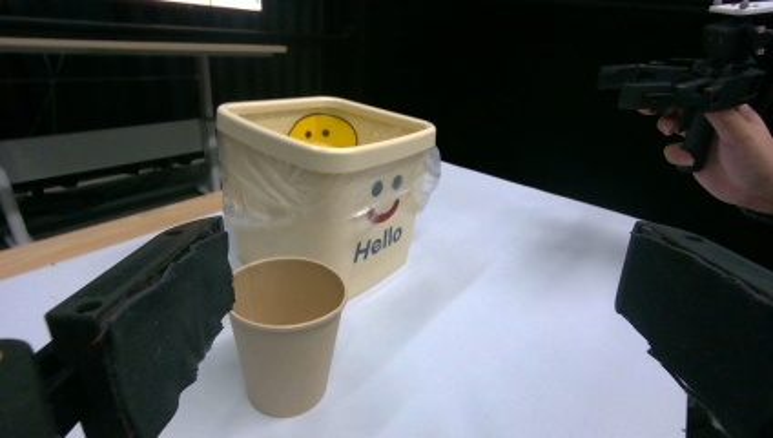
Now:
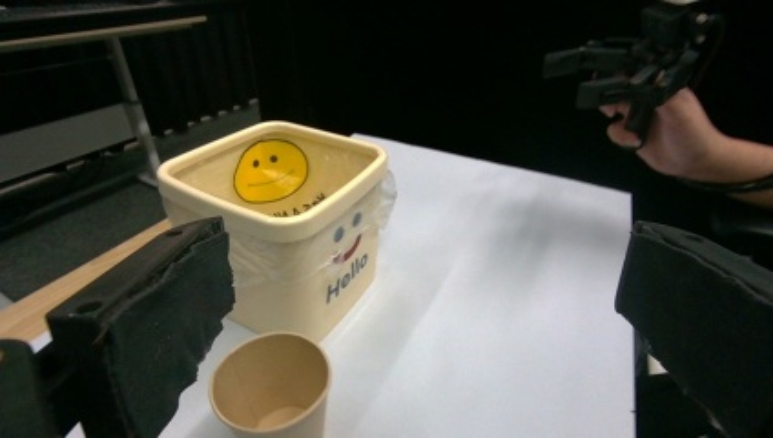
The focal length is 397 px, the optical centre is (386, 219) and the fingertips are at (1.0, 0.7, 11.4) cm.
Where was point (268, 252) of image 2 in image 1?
[305, 186]
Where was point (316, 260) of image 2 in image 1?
[350, 205]
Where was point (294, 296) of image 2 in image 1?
[322, 238]
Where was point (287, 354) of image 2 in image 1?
[307, 277]
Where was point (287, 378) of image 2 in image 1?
[304, 295]
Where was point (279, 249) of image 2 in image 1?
[317, 182]
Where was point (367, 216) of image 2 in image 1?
[408, 182]
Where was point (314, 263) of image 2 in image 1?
[348, 208]
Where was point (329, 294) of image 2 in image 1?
[357, 253]
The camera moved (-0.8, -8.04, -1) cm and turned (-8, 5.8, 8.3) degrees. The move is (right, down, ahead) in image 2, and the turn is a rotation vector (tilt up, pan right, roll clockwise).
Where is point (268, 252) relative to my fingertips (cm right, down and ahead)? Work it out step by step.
Same point in image 1: (305, 186)
Lens distortion: small
With the camera's turn undone = (305, 186) rotated by (8, -5.8, -8.3) degrees = (252, 143)
Shift in y = 143 − 252 = -109 px
Pixels from centre = 143 − 219 = -76 px
Depth = (focal length × move down − pixels from centre × move ahead) / shift = (397 × (-8.04) − (-76) × (-1)) / (-109) = (-3191.88 − 76) / (-109) = -3267.88 / (-109) = 30.0 cm
Right of the camera = (x − centre x) × depth / focal length = (268 − 386) × 30.0 / 397 = -8.9 cm
Down from the camera = (y − centre y) × depth / focal length = (252 − 219) × 30.0 / 397 = 2.5 cm
Offset = (right, down, depth) − fingertips = (-8.9, 2.5, 30.0) − (1.0, 0.7, 11.4) = (-9.9, 1.8, 18.6) cm
Between the fingers? no
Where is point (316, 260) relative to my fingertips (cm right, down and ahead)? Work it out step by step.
Same point in image 1: (350, 205)
Lens distortion: small
With the camera's turn undone = (350, 205) rotated by (8, -5.8, -8.3) degrees = (302, 157)
Shift in y = 157 − 260 = -103 px
Pixels from centre = 157 − 219 = -62 px
Depth = (focal length × move down − pixels from centre × move ahead) / shift = (397 × (-8.04) − (-62) × (-1)) / (-103) = (-3191.88 − 62) / (-103) = -3253.88 / (-103) = 31.6 cm
Right of the camera = (x − centre x) × depth / focal length = (316 − 386) × 31.6 / 397 = -5.6 cm
Down from the camera = (y − centre y) × depth / focal length = (260 − 219) × 31.6 / 397 = 3.3 cm
Offset = (right, down, depth) − fingertips = (-5.6, 3.3, 31.6) − (1.0, 0.7, 11.4) = (-6.6, 2.6, 20.2) cm
Between the fingers? no
